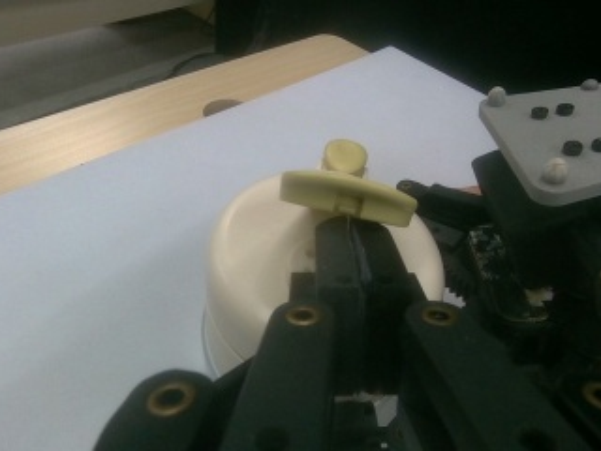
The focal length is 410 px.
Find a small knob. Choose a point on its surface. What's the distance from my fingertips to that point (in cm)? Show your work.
Where the fingertips would meet: pixel (342, 252), depth ≈ 11.4 cm
Small knob: pixel (342, 155), depth ≈ 16.7 cm
Ahead = object depth - fingertip depth = 16.7 - 11.4 = 5.3 cm
Right of the fingertips ≈ 0.5 cm
Down from the fingertips ≈ -3.6 cm
Total distance = √(ahead² + right² + down²) = √(5.3² + 0.5² + (-3.6)²) = 6.4 cm
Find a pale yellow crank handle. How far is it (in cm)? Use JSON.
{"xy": [346, 194], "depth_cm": 9.8}
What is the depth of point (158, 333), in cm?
22.4
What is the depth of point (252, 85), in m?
0.45
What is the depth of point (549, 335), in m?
0.12
